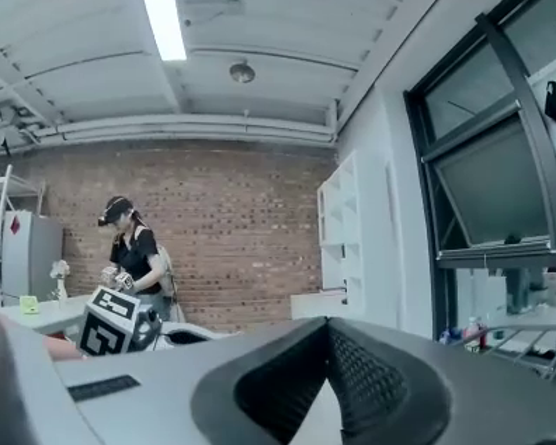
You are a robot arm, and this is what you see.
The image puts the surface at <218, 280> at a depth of two hundred thirty centimetres.
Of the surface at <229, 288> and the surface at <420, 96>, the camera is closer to the surface at <420, 96>.
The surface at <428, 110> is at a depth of one hundred forty-six centimetres.
